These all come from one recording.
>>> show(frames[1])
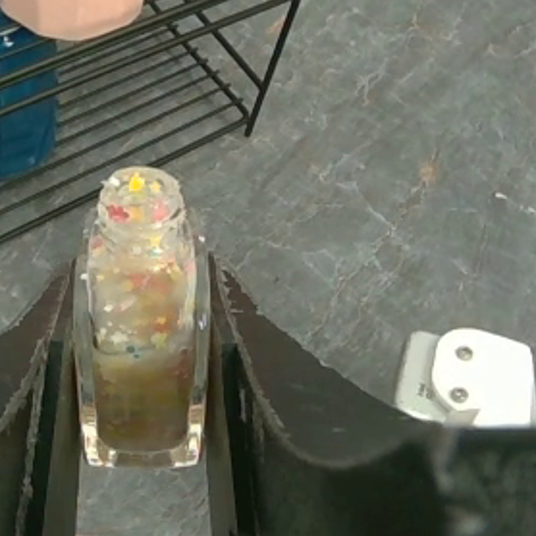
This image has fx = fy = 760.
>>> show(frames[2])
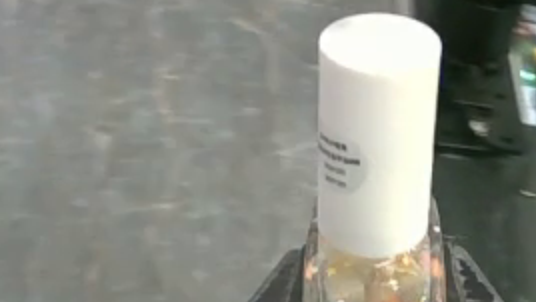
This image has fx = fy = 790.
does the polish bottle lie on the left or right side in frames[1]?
left

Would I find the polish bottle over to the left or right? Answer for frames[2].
right

